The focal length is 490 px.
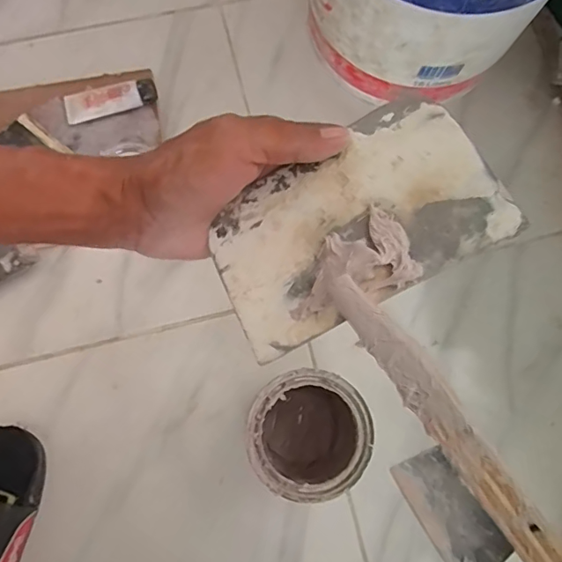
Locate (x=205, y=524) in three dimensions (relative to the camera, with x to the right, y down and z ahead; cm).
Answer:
(-7.8, 25.2, 50.5)

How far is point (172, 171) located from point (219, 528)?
41.0 cm

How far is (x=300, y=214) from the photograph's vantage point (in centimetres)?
26.3

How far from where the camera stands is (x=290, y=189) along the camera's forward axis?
0.269 meters

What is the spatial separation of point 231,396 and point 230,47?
434 millimetres

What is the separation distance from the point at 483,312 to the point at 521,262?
0.074m

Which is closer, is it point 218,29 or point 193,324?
point 193,324

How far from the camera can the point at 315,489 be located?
394 millimetres

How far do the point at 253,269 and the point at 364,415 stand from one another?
20.3cm

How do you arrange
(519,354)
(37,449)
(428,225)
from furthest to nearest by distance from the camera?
1. (519,354)
2. (37,449)
3. (428,225)

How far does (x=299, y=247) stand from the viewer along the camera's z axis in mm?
259

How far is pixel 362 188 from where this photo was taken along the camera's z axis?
254 millimetres

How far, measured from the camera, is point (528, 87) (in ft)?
2.010

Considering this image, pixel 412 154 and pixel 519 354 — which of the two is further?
pixel 519 354

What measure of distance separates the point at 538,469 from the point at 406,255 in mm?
402

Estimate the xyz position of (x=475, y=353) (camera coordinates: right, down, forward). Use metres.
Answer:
(0.218, 0.082, 0.548)

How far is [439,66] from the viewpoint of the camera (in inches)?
20.28

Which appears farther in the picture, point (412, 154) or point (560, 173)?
point (560, 173)

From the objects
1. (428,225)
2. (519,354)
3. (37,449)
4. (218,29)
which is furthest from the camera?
(218,29)

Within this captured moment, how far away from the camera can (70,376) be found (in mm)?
525

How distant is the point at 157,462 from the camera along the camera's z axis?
513 millimetres

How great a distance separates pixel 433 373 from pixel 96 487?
0.418m

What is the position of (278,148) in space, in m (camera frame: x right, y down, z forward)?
(-0.001, -0.066, 0.245)
